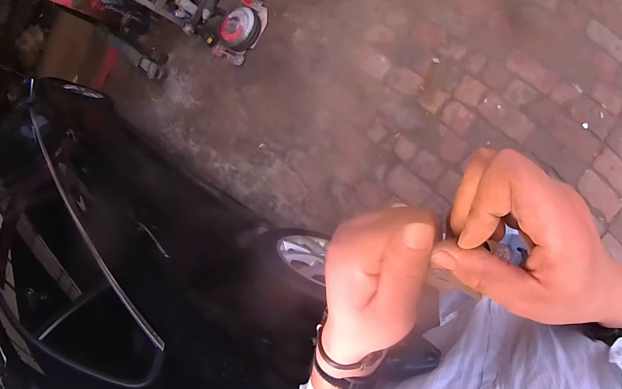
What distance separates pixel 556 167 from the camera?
117.3 cm

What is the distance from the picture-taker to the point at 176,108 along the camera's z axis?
2171mm

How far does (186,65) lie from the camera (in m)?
2.13

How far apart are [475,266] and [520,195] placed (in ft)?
0.15

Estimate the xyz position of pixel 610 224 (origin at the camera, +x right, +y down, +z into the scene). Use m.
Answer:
(1.226, 0.172, 1.058)

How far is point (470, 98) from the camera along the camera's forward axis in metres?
1.31

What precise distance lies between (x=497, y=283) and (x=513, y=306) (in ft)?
0.06

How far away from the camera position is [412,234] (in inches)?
6.07

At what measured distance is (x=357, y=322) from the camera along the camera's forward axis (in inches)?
7.44

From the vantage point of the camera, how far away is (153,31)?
2.28 metres

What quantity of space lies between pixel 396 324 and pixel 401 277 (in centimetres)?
3.8

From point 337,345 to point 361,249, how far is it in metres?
0.09

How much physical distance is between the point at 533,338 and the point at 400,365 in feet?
0.40

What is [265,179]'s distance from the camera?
71.31 inches

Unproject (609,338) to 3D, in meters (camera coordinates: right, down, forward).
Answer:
(0.213, 0.121, 0.176)

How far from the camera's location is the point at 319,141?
1.61m

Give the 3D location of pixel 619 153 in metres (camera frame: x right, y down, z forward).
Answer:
(1.250, -0.137, 1.013)
